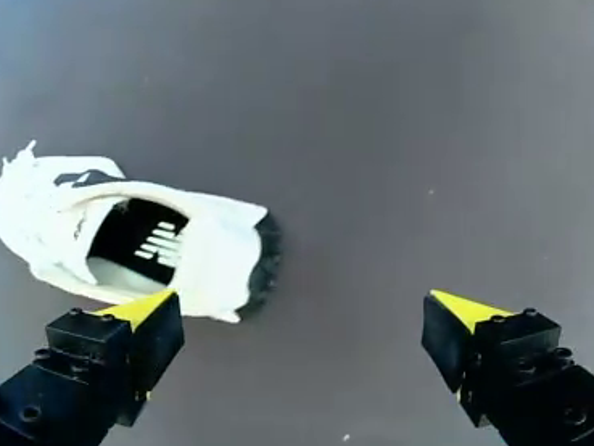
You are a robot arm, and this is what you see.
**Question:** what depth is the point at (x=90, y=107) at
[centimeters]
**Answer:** 29.1

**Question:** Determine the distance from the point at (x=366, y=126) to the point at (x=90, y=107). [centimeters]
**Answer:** 27.5

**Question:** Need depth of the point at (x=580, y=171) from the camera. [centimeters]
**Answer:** 25.0

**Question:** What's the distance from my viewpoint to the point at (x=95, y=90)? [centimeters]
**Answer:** 29.2

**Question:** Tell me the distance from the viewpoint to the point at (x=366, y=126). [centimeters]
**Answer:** 26.9

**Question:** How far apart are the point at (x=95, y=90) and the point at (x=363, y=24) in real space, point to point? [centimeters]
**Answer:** 28.1

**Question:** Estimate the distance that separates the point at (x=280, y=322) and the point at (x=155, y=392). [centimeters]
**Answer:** 13.9

